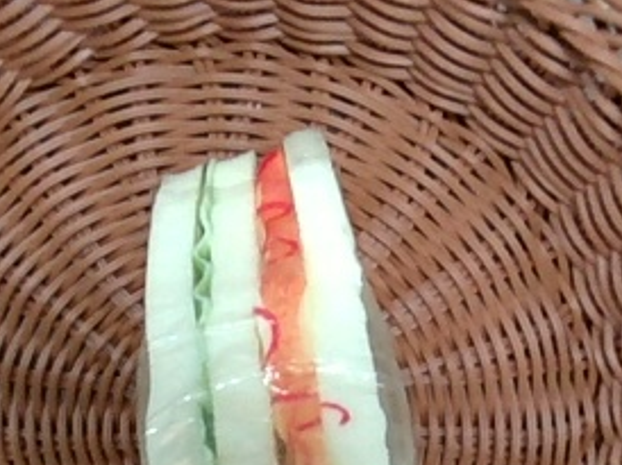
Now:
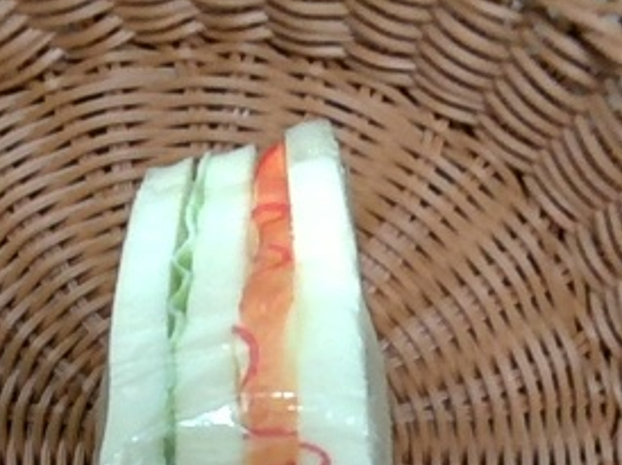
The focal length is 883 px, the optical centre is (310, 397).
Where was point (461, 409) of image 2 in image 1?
[456, 374]
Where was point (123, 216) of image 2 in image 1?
[147, 202]
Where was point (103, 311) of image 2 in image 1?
[130, 287]
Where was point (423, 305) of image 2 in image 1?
[420, 279]
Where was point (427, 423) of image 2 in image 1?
[425, 386]
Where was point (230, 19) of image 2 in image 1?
[244, 20]
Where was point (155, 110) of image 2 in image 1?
[176, 103]
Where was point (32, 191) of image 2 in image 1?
[65, 178]
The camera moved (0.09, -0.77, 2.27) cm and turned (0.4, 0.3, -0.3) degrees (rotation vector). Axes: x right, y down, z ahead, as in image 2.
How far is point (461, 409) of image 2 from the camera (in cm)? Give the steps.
Match in image 1: (456, 374)
Lens distortion: small
With the camera's turn undone = (456, 374) rotated by (-0.4, -0.3, 0.3) degrees = (451, 381)
Shift in y = 381 - 409 = -28 px
Pixels from centre = 381 - 397 = -16 px
Depth = (focal length * move down - pixels from centre * move ahead) / shift = (883 * (-0.77) - (-16) * 2.27) / (-28) = (-679.91 - (-36.32)) / (-28) = -643.59 / (-28) = 23.0 cm
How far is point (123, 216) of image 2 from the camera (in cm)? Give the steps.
Match in image 1: (147, 202)
Lens distortion: small
With the camera's turn undone = (147, 202) rotated by (-0.4, -0.3, 0.3) degrees = (143, 207)
Shift in x = 143 - 123 = 20 px
Pixels from centre = 143 - 310 = -167 px
Depth = (focal length * move right - pixels from centre * move ahead) / shift = (883 * 0.09 - (-167) * 2.27) / 20 = (79.47 - (-379.09)) / 20 = 458.56 / 20 = 22.9 cm
